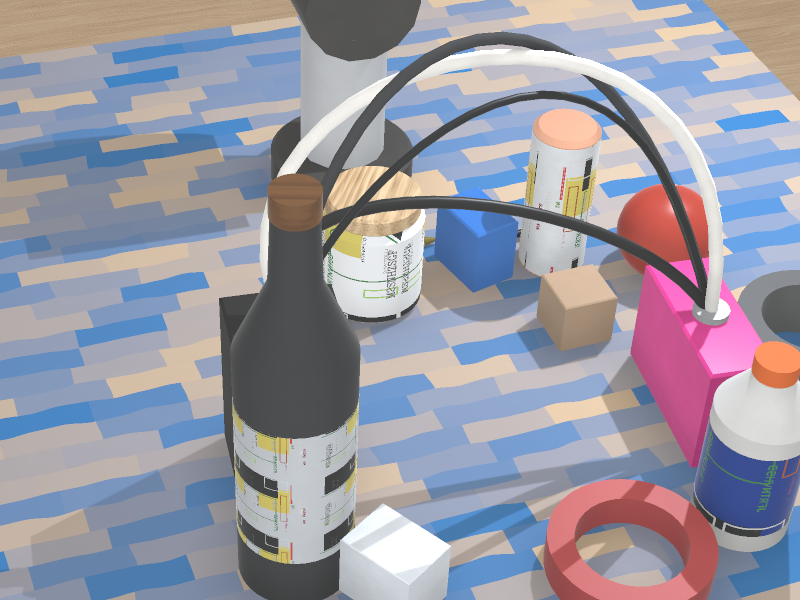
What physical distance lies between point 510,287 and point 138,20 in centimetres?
167.8

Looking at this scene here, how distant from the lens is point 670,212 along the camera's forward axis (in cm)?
125.0

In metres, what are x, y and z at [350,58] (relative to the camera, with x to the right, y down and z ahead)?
(-0.039, -0.189, 1.252)

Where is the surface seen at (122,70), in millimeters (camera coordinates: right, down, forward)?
(-261, -216, 1507)

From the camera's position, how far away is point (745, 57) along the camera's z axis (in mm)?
1570

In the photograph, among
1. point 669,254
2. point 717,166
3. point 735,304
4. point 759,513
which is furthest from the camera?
point 717,166

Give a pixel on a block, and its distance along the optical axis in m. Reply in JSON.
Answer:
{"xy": [476, 244], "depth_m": 1.243}

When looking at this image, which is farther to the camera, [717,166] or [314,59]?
[717,166]

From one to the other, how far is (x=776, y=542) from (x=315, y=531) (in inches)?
12.68

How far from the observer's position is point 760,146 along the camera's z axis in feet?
4.764

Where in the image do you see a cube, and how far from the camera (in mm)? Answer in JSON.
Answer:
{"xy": [576, 307], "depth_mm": 1200}

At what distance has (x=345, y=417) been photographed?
0.941 metres

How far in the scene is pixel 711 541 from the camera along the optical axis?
105.1 centimetres

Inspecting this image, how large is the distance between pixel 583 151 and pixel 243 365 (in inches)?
15.77

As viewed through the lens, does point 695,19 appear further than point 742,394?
Yes

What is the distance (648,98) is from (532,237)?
28.1 centimetres

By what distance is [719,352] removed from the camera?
1.097m

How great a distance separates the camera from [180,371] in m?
1.192

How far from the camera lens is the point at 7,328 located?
1.221 m
